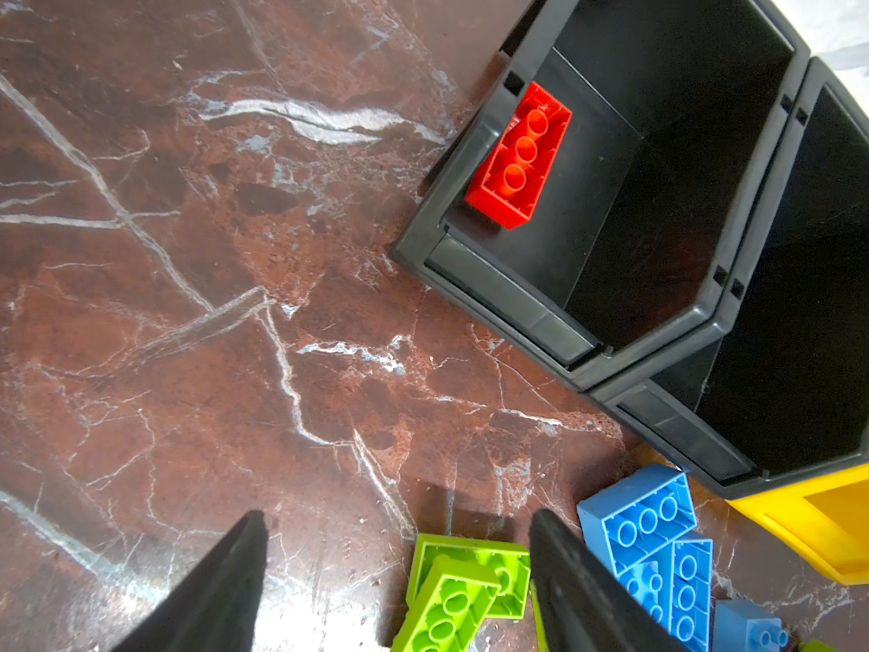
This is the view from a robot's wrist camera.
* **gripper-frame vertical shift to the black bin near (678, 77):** up by 111 mm
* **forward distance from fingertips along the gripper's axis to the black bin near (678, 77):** 173 mm
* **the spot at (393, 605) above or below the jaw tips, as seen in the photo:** below
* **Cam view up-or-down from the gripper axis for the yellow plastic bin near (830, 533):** down
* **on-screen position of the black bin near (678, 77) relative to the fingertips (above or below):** above
